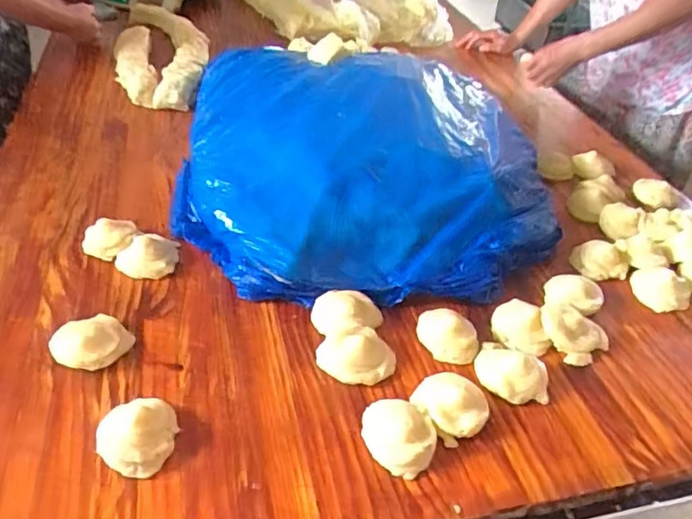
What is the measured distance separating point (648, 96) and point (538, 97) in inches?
9.97

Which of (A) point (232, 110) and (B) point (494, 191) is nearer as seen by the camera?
(B) point (494, 191)

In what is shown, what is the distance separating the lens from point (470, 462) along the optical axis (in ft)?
1.968

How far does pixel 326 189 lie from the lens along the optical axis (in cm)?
81.8

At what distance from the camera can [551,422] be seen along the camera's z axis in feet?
2.139

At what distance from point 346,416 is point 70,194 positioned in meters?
0.567

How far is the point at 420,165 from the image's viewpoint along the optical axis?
85.1 cm

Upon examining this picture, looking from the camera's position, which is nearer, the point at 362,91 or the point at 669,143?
the point at 362,91

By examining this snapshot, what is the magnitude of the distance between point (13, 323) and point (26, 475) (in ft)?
0.746

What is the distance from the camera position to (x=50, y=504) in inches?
21.00

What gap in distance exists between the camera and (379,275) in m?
0.762

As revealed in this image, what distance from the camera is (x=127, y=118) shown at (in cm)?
111.1

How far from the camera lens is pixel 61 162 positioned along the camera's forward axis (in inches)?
38.75

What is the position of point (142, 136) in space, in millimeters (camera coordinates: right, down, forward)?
(-376, -227, 1033)

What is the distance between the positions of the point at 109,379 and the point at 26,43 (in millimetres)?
1006

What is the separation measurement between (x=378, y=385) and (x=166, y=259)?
0.351 m

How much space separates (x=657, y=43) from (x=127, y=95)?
119.1 centimetres

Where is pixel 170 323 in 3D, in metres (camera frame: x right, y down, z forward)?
(-0.226, 0.083, 0.723)

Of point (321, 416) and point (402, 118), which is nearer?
point (321, 416)

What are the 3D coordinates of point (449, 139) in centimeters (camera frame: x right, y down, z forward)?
(16.7, -19.4, 90.3)

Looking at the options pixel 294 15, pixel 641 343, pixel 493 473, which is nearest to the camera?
pixel 493 473

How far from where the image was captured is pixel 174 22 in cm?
141.8

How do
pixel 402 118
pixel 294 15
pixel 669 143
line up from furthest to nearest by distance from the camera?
pixel 294 15
pixel 669 143
pixel 402 118
